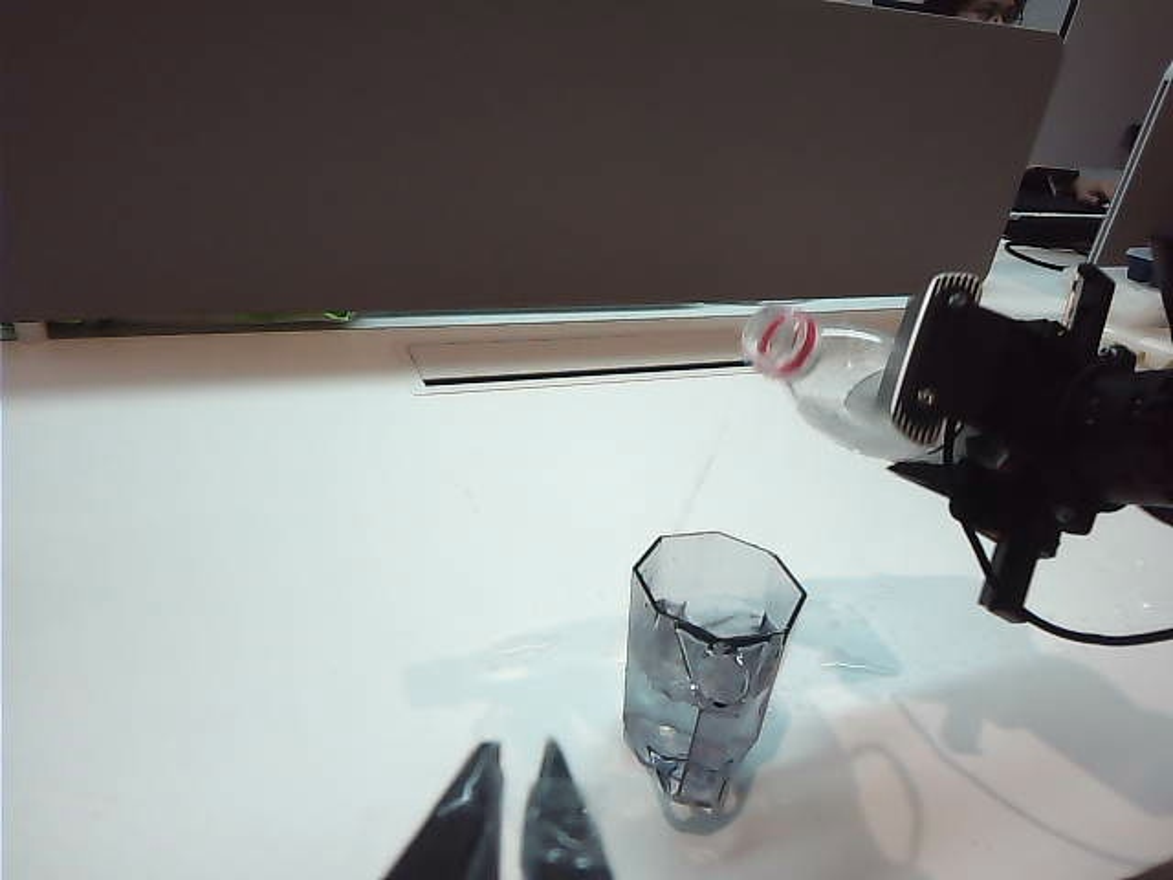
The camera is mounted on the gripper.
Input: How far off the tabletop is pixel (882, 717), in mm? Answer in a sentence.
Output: Its height is 0 mm.
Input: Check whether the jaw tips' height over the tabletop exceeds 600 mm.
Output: no
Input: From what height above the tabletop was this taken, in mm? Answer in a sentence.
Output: It's 343 mm up.
